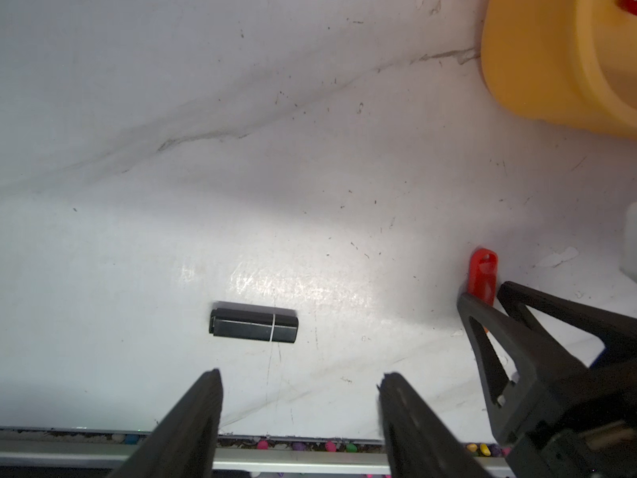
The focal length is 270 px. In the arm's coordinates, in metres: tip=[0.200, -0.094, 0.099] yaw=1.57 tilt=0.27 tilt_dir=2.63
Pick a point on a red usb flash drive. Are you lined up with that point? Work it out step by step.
Red usb flash drive: pixel (483, 265)
Spot straight below the gripper: (289, 286)
Offset right in the picture ≈ 0.135 m
Offset up in the picture ≈ 0.009 m
Picture right, in the arm's axes = (cos(yaw), sin(yaw)) = (cos(1.57), sin(1.57)) = (0.001, 1.000)
Picture up, in the arm's axes = (-sin(yaw), cos(yaw)) = (-1.000, 0.001)
Move = offset right × picture right + offset up × picture up = 0.135 × (0.001, 1.000) + 0.009 × (-1.000, 0.001) = (-0.009, 0.135) m
Goal = tip + move = (0.200, -0.094) + (-0.009, 0.135) = (0.191, 0.041) m
Distance to move = √((-0.009)² + 0.135²) = 0.135 m
Lined up (within 0.02 m)? 0.135 ≥ 0.02, so no
